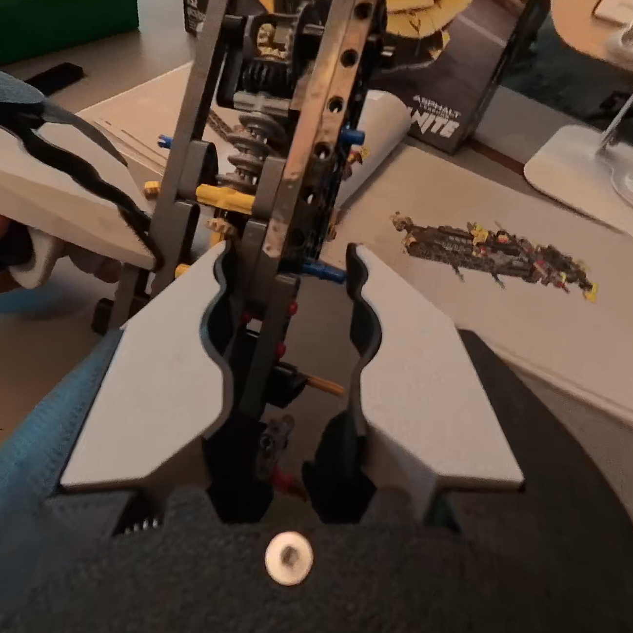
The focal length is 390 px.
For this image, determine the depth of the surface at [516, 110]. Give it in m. 0.48m
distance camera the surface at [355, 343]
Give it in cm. 11cm
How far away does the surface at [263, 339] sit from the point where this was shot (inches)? 5in
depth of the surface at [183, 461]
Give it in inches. 3in
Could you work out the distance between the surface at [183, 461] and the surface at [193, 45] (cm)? 55cm
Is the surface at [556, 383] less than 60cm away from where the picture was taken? yes
